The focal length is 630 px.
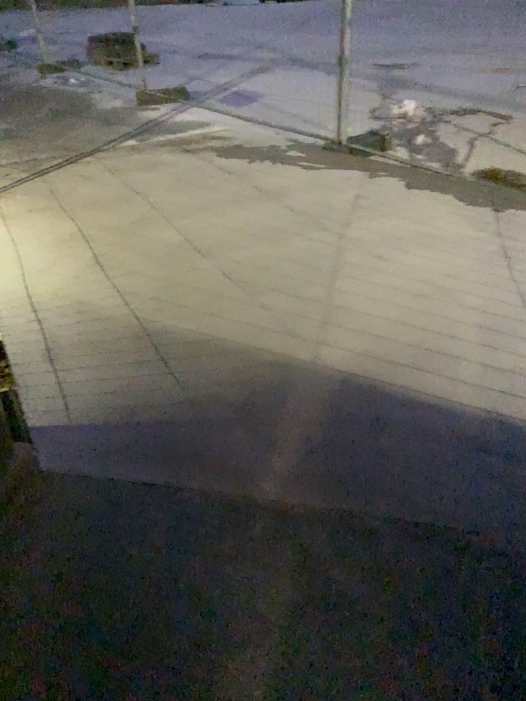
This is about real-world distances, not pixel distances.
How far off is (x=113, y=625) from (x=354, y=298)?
2.02 meters

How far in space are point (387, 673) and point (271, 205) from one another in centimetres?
352

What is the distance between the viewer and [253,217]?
4.29m

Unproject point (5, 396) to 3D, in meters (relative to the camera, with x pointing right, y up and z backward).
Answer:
(-0.88, -0.16, -2.16)

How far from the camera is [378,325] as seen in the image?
290cm

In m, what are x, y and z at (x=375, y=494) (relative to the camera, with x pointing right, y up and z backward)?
(0.34, -0.44, -1.92)

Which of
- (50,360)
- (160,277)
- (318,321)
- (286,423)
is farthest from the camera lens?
(160,277)

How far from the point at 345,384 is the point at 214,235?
74.8 inches

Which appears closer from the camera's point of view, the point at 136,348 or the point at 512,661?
the point at 512,661

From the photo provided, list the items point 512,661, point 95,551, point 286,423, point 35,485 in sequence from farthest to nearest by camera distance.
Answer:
point 286,423
point 35,485
point 95,551
point 512,661

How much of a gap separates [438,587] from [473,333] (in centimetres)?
144

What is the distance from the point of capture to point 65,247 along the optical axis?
403cm

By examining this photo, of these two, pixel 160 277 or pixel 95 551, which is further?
pixel 160 277

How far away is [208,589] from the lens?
5.41ft

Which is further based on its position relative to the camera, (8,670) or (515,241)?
(515,241)

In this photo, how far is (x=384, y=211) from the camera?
4250mm

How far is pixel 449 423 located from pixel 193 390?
97 cm

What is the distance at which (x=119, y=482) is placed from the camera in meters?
2.01

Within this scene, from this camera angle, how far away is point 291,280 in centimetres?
339

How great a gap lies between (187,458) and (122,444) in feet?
0.83

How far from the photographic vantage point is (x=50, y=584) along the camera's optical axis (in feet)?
5.52

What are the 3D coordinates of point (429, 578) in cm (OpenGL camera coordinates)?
(43, -59, -165)

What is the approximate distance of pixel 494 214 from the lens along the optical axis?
4.15 metres
